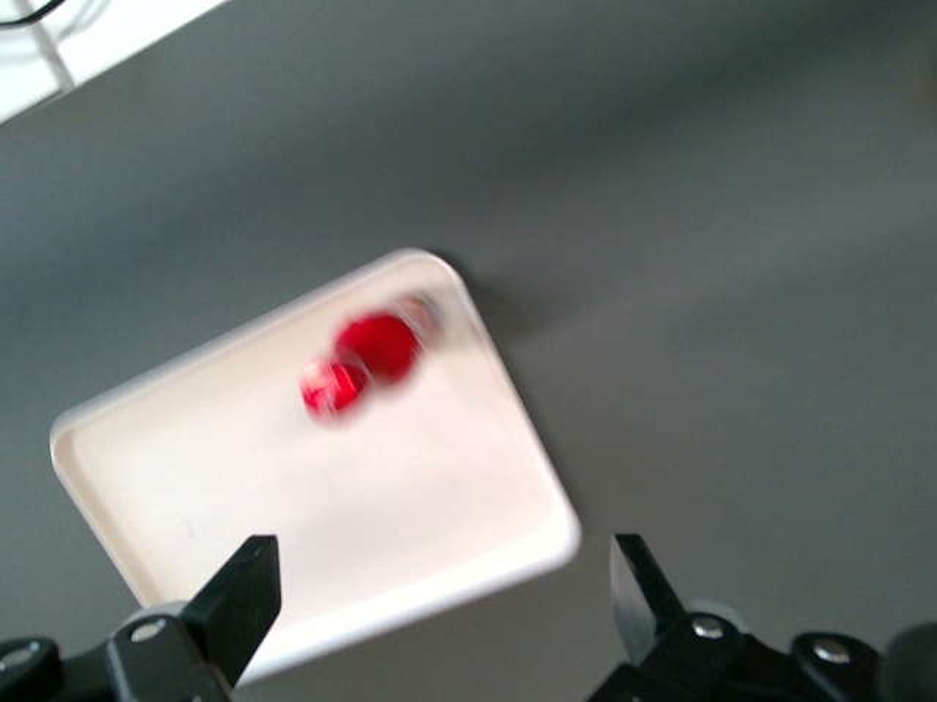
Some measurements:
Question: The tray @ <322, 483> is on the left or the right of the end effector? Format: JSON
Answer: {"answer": "left"}

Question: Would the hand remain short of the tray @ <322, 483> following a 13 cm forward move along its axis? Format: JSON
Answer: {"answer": true}

